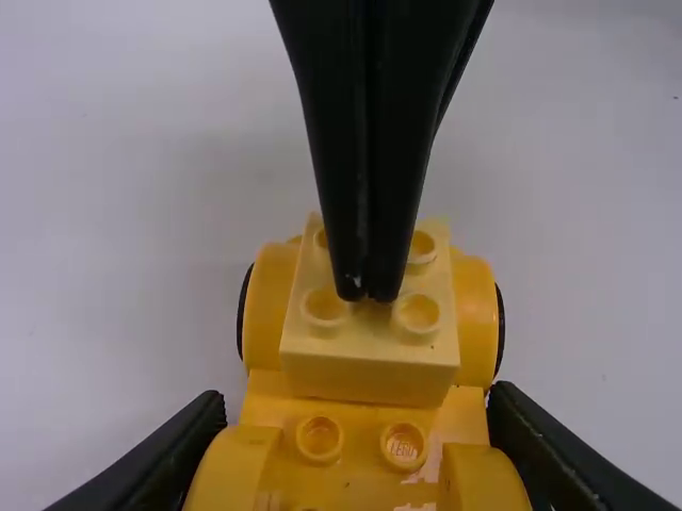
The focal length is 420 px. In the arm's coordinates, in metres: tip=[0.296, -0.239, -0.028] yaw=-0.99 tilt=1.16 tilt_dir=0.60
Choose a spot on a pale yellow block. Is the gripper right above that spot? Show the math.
Pale yellow block: at (368, 357)
Going straight down, the gripper lands at: (352, 410)
Error right in the image ~ 0.004 m
Error up in the image ~ 0.001 m
Image right, in the arm's axes = (cos(yaw), sin(yaw)) = (cos(-0.99), sin(-0.99)) = (0.549, -0.836)
Image up, in the arm's axes = (-sin(yaw), cos(yaw)) = (0.836, 0.549)
Move = error right * image right + error up * image up = 0.004 * (0.549, -0.836) + 0.001 * (0.836, 0.549) = (0.003, -0.003) m
Target = tip + move = (0.296, -0.239) + (0.003, -0.003) = (0.299, -0.242) m
Length of the move = sqrt(0.003**2 + (-0.003)**2) = 0.004 m
Lined up (within 0.02 m)? 0.004 < 0.02, so yes
